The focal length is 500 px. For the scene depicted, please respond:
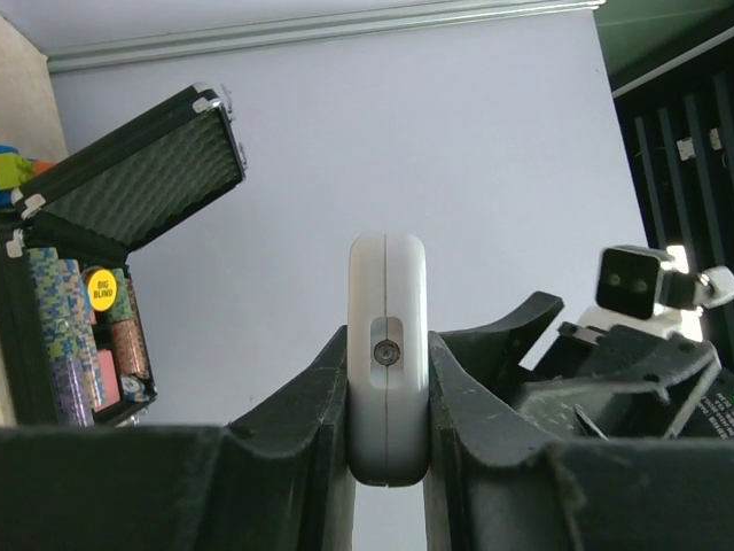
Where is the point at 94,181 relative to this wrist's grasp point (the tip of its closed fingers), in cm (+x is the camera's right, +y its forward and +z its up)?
(-26.4, 32.8, 10.8)

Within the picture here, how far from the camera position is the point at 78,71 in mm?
765

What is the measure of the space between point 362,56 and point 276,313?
0.457 meters

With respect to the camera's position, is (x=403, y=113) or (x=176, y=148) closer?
(x=176, y=148)

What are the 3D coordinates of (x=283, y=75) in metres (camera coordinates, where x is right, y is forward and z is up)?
(-0.137, 0.819, 0.329)

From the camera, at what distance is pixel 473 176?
86.8cm

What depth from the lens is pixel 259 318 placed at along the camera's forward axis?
79.7cm

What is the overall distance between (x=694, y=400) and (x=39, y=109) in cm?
75.9

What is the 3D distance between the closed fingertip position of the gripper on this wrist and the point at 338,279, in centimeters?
67.4

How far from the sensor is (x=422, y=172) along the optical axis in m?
0.853

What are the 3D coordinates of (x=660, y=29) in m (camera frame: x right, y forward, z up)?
(1.095, 1.789, 0.919)

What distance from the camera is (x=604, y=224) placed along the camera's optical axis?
2.986ft

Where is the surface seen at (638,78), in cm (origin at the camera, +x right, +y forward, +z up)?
(119.0, 211.0, 86.4)

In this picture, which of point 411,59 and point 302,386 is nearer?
point 302,386

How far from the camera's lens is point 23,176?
18.60 inches

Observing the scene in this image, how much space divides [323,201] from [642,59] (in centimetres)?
193.0

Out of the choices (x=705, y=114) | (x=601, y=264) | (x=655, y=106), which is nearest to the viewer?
(x=601, y=264)

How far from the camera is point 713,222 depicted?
2.012m

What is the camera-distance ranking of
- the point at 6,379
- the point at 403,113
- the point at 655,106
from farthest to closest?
the point at 655,106
the point at 403,113
the point at 6,379

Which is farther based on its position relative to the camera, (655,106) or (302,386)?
(655,106)

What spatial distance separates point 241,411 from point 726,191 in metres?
2.173

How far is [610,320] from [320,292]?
21.94 inches

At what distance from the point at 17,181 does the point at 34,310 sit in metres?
0.122

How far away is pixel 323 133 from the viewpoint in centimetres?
82.7

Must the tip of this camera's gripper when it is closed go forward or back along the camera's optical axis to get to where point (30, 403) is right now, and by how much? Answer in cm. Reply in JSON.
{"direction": "forward", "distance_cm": 29.2}

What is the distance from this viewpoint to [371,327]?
104 millimetres

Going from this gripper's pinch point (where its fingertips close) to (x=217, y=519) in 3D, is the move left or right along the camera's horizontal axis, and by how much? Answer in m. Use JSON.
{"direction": "left", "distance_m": 0.018}
